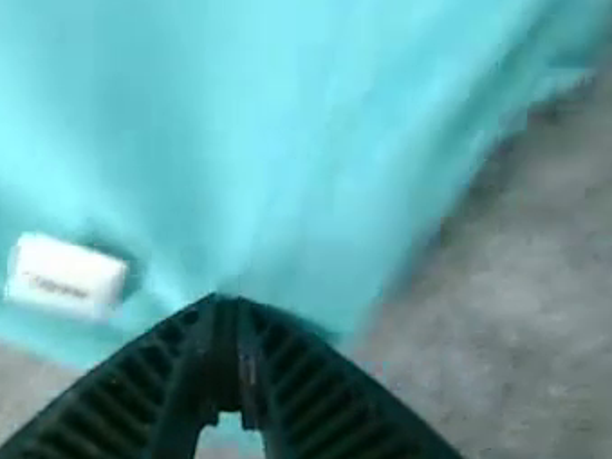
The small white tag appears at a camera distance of 0.16 m.
